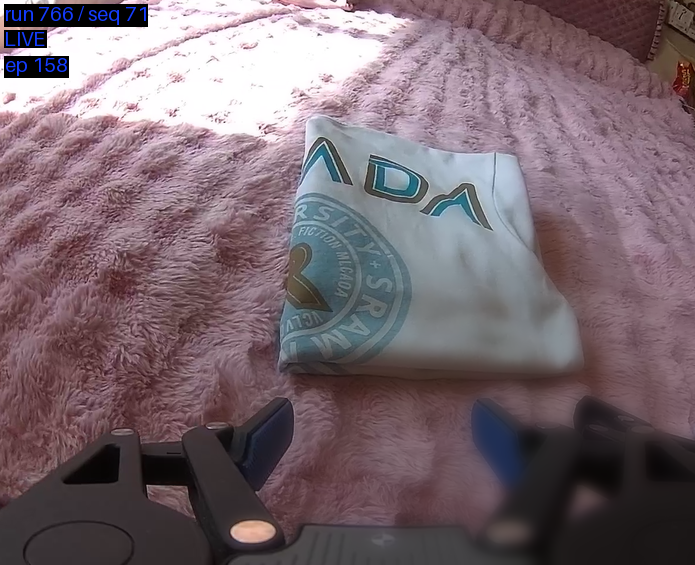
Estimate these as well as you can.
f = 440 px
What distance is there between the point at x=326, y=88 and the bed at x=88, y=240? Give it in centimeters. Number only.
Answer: 46.1
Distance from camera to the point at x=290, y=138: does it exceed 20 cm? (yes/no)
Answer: yes
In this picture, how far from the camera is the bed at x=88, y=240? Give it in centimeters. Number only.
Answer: 34.3
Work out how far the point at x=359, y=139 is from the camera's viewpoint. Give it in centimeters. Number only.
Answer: 50.7
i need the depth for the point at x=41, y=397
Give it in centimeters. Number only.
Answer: 23.7
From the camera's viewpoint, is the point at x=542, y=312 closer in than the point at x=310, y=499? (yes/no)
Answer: no
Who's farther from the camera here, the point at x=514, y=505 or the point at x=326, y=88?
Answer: point at x=326, y=88
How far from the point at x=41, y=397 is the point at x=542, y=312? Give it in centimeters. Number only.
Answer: 39.6
